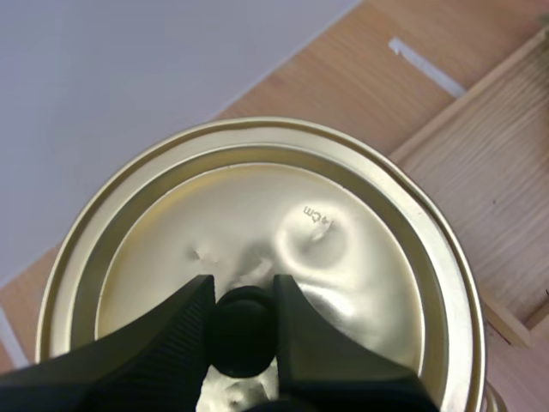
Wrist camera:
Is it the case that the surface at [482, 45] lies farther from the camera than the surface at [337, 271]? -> yes
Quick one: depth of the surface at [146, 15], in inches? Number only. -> 15.2
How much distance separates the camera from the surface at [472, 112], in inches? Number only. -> 11.2
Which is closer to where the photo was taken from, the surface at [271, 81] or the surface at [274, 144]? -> surface at [274, 144]
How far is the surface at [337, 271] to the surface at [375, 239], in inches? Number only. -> 0.8
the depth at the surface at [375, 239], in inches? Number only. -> 5.5
